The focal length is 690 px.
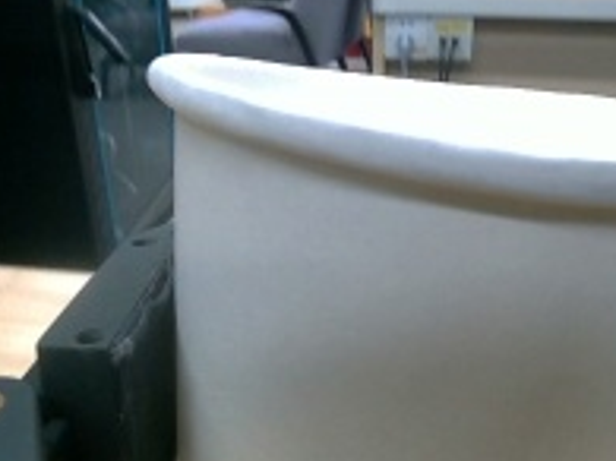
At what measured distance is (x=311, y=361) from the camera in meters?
0.06

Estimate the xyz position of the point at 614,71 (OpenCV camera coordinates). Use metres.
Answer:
(0.597, -0.310, 1.301)

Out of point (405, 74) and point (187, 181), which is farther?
point (405, 74)

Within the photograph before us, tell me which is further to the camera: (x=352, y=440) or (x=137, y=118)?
(x=137, y=118)

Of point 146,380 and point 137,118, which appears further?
point 137,118

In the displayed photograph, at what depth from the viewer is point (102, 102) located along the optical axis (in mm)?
1587

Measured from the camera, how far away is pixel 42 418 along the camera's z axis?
7.0cm

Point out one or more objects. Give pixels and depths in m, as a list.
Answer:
- white paper cup (437, 361): 0.058 m

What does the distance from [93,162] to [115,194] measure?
0.19 meters

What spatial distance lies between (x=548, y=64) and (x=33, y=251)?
1103mm

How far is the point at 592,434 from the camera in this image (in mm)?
63

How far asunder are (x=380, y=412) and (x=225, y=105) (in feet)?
0.10

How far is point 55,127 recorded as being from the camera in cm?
139.8

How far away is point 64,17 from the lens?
136.0cm

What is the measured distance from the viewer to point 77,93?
4.674ft

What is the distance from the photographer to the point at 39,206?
1.43m

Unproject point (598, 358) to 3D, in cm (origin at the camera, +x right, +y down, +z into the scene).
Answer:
(2.6, 1.1, 5.9)
